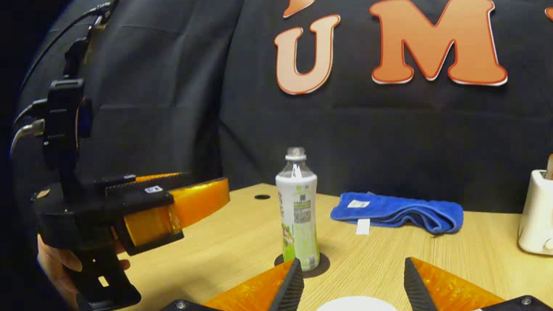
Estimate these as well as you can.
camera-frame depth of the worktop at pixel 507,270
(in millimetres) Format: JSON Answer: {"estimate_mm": 177}
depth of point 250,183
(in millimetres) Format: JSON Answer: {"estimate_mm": 1040}
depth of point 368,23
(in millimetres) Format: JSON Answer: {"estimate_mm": 567}
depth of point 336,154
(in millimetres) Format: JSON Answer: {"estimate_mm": 707}
